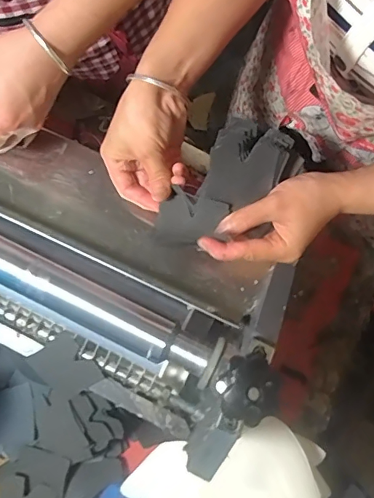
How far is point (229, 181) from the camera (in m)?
0.386
